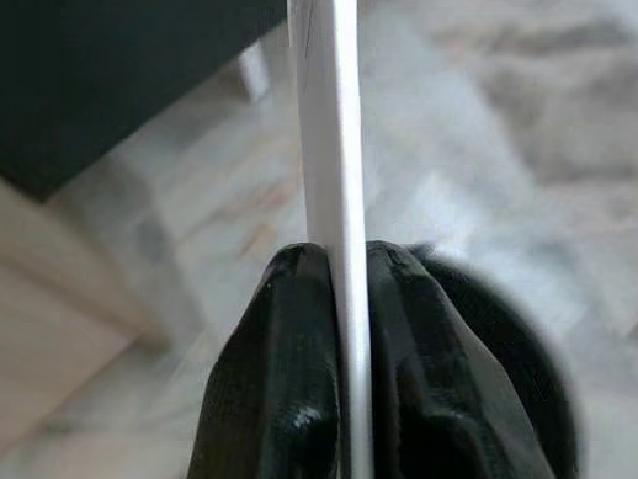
In this image, the depth of the surface at (466, 186) is roughly 824 mm.
The actual distance between the surface at (251, 76) and the surface at (466, 186) is close to 408 mm.
The camera is separated from the surface at (266, 160) by 859 mm.
The picture puts the surface at (251, 76) at a depth of 853 mm.
